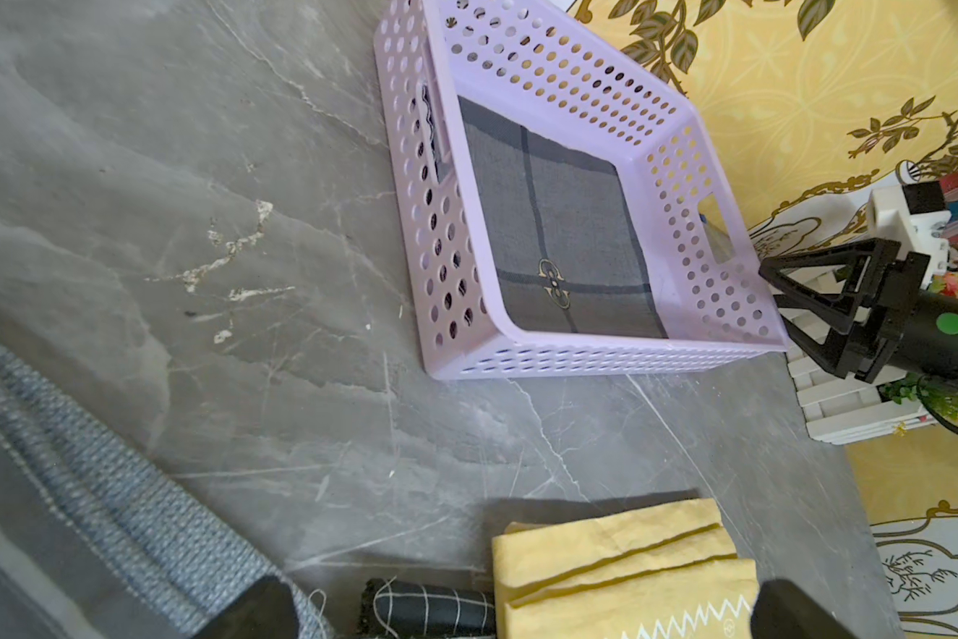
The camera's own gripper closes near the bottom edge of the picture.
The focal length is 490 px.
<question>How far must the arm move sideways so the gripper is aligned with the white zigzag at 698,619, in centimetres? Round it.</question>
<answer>It's 12 centimetres right.</answer>
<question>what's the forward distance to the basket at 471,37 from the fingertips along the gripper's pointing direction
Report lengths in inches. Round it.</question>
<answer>14 inches more.</answer>
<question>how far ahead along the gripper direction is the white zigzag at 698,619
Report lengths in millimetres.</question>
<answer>Approx. 140 millimetres.</answer>
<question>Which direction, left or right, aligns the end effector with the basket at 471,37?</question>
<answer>Looks like left.</answer>
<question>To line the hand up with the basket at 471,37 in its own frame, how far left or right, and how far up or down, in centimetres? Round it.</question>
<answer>It's 3 centimetres left and 11 centimetres up in the gripper's frame.</answer>
